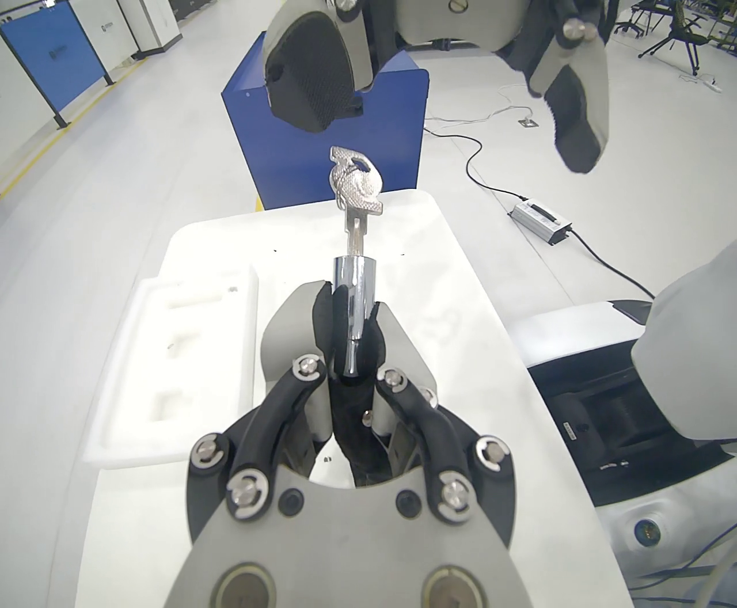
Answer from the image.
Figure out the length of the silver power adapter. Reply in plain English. Around 28.7 centimetres, longest side.
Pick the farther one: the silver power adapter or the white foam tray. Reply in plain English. The silver power adapter is further away.
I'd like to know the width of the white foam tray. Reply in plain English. 21.6 centimetres or so.
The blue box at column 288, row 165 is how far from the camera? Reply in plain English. The blue box at column 288, row 165 sits about 63.2 centimetres away.
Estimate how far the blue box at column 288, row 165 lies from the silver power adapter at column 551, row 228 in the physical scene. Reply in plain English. About 128.6 centimetres apart.
